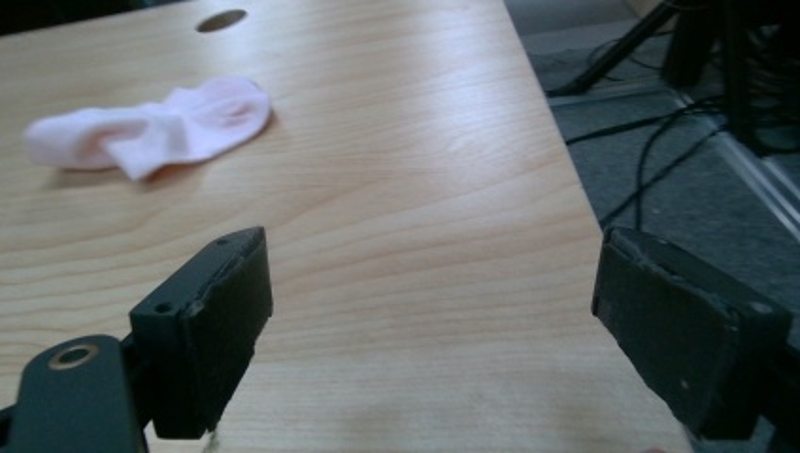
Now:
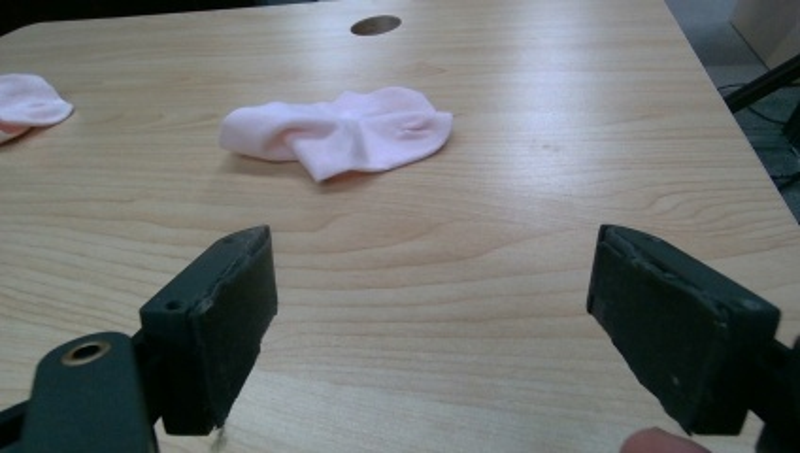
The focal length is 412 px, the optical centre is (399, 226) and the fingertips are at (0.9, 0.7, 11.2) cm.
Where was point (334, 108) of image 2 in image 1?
[162, 107]
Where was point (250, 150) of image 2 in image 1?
[63, 161]
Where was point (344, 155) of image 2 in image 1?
[157, 150]
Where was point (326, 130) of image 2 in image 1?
[138, 128]
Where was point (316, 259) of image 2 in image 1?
[130, 257]
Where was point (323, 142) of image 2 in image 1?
[137, 141]
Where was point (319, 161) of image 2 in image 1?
[133, 160]
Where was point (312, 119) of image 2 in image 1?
[120, 120]
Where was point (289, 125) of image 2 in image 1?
[97, 129]
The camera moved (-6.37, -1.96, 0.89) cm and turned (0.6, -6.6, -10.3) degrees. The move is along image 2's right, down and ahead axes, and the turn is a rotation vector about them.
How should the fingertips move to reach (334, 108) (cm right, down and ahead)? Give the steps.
In image 1: (162, 107)
Lens distortion: small
Corrected for the turn = (162, 107) rotated by (-0.6, 6.6, 10.3) degrees = (245, 84)
Shift in x = 245 - 334 = -89 px
Pixels from centre = 245 - 399 = -154 px
Depth = (focal length × move right - pixels from centre × move ahead) / shift = (412 × (-6.37) - (-154) × 0.89) / (-89) = (-2624.44 - (-137.06)) / (-89) = -2487.38 / (-89) = 27.9 cm
Right of the camera = (x - centre x) × depth / focal length = (334 - 399) × 27.9 / 412 = -4.4 cm
Down from the camera = (y - centre y) × depth / focal length = (108 - 226) × 27.9 / 412 = -8.0 cm
From the fingertips = (right, down, depth) - fingertips = (-4.4, -8.0, 27.9) - (0.9, 0.7, 11.2) = (-5.3, -8.7, 16.7) cm
Between the fingers? no
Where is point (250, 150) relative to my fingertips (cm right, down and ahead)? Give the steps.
In image 1: (63, 161)
Lens distortion: small
Corrected for the turn = (63, 161) rotated by (-0.6, 6.6, 10.3) degrees = (151, 120)
Shift in x = 151 - 250 = -99 px
Pixels from centre = 151 - 399 = -248 px
Depth = (focal length × move right - pixels from centre × move ahead) / shift = (412 × (-6.37) - (-248) × 0.89) / (-99) = (-2624.44 - (-220.72)) / (-99) = -2403.72 / (-99) = 24.3 cm
Right of the camera = (x - centre x) × depth / focal length = (250 - 399) × 24.3 / 412 = -8.8 cm
Down from the camera = (y - centre y) × depth / focal length = (150 - 226) × 24.3 / 412 = -4.5 cm
From the fingertips = (right, down, depth) - fingertips = (-8.8, -4.5, 24.3) - (0.9, 0.7, 11.2) = (-9.7, -5.2, 13.1) cm
Between the fingers? no
